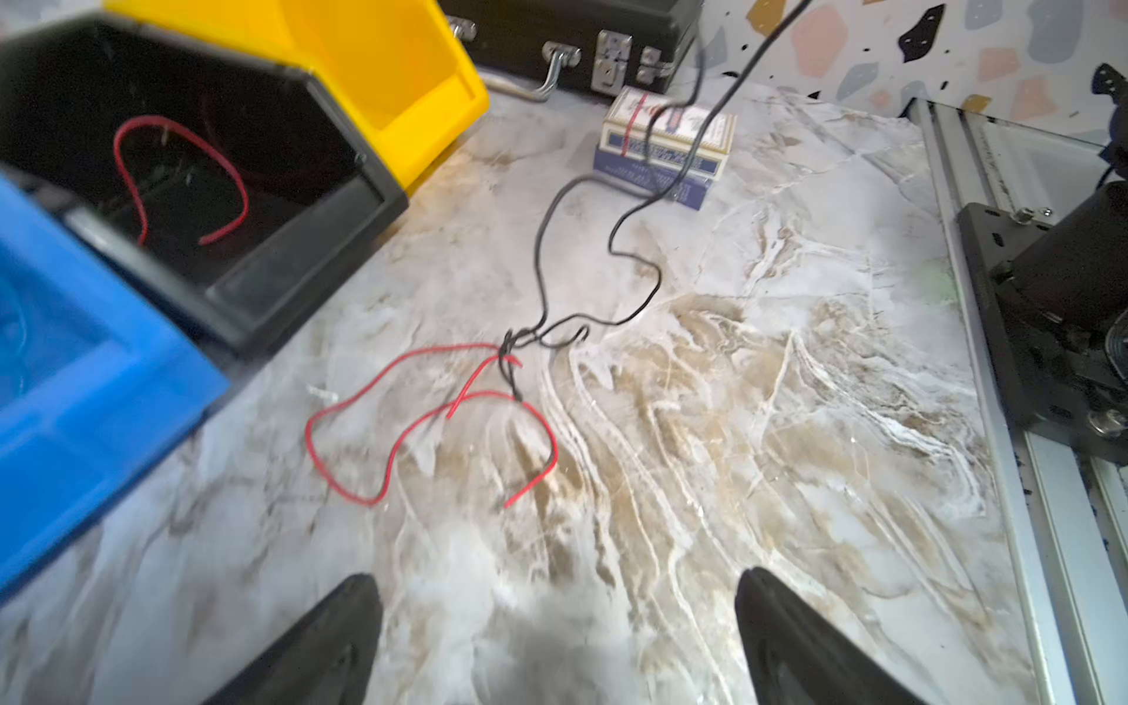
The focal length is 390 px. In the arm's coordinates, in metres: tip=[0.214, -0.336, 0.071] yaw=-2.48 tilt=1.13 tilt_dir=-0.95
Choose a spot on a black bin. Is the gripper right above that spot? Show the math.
Black bin: at (100, 69)
Going straight down, the gripper lands at: (545, 623)
Offset right in the picture ≈ -0.242 m
Offset up in the picture ≈ 0.229 m
Picture right, in the arm's axes = (cos(yaw), sin(yaw)) = (cos(-2.48), sin(-2.48)) = (-0.789, -0.614)
Picture up, in the arm's axes = (-sin(yaw), cos(yaw)) = (0.614, -0.789)
Move = offset right × picture right + offset up × picture up = -0.242 × (-0.789, -0.614) + 0.229 × (0.614, -0.789) = (0.332, -0.032) m
Goal = tip + move = (0.214, -0.336) + (0.332, -0.032) = (0.546, -0.368) m
Length of the move = √(0.332² + (-0.032)²) = 0.334 m
Lined up (within 0.02 m)? 0.334 ≥ 0.02, so no
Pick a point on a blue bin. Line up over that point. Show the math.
Blue bin: at (107, 383)
Going straight down, the gripper lands at: (545, 623)
Offset right in the picture ≈ -0.133 m
Offset up in the picture ≈ 0.050 m
Picture right, in the arm's axes = (cos(yaw), sin(yaw)) = (cos(-2.48), sin(-2.48)) = (-0.789, -0.614)
Picture up, in the arm's axes = (-sin(yaw), cos(yaw)) = (0.614, -0.789)
Move = offset right × picture right + offset up × picture up = -0.133 × (-0.789, -0.614) + 0.050 × (0.614, -0.789) = (0.136, 0.042) m
Goal = tip + move = (0.214, -0.336) + (0.136, 0.042) = (0.350, -0.294) m
Length of the move = √(0.136² + 0.042²) = 0.142 m
Already lined up (within 0.02 m)? 0.142 ≥ 0.02, so no
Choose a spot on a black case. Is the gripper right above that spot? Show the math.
Black case: at (514, 27)
Going straight down, the gripper lands at: (545, 623)
Offset right in the picture ≈ -0.035 m
Offset up in the picture ≈ 0.427 m
Picture right, in the arm's axes = (cos(yaw), sin(yaw)) = (cos(-2.48), sin(-2.48)) = (-0.789, -0.614)
Picture up, in the arm's axes = (-sin(yaw), cos(yaw)) = (0.614, -0.789)
Move = offset right × picture right + offset up × picture up = -0.035 × (-0.789, -0.614) + 0.427 × (0.614, -0.789) = (0.290, -0.315) m
Goal = tip + move = (0.214, -0.336) + (0.290, -0.315) = (0.504, -0.651) m
Length of the move = √(0.290² + (-0.315)²) = 0.428 m
Lined up (within 0.02 m)? 0.428 ≥ 0.02, so no
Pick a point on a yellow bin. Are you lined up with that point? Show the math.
Yellow bin: at (382, 50)
Going straight down, the gripper lands at: (545, 623)
Offset right in the picture ≈ -0.125 m
Offset up in the picture ≈ 0.325 m
Picture right, in the arm's axes = (cos(yaw), sin(yaw)) = (cos(-2.48), sin(-2.48)) = (-0.789, -0.614)
Picture up, in the arm's axes = (-sin(yaw), cos(yaw)) = (0.614, -0.789)
Move = offset right × picture right + offset up × picture up = -0.125 × (-0.789, -0.614) + 0.325 × (0.614, -0.789) = (0.298, -0.180) m
Goal = tip + move = (0.214, -0.336) + (0.298, -0.180) = (0.512, -0.516) m
Length of the move = √(0.298² + (-0.180)²) = 0.348 m
Lined up (within 0.02 m)? 0.348 ≥ 0.02, so no
